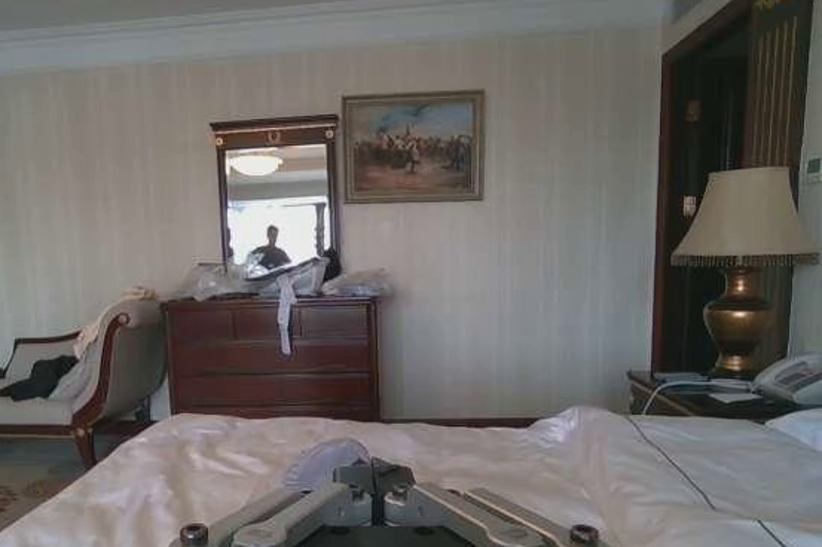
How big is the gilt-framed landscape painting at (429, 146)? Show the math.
True span ≈ 79.0 cm
Endpoints: (345, 148), (481, 145)
Span in pixels = √((481 − 345)² + (148 − 145)²) = 136 px
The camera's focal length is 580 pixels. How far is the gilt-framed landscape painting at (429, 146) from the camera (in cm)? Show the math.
Depth = focal length × true span ÷ span in pixels = 580 × 79.0 ÷ 136 = 336.9 cm
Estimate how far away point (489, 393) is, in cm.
353.9
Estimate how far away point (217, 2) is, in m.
3.223
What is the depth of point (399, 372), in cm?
358.3
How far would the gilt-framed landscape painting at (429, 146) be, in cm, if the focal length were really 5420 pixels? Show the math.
Depth = focal length × true span ÷ span in pixels = 5420 × 79.0 ÷ 136 = 3148.4 cm
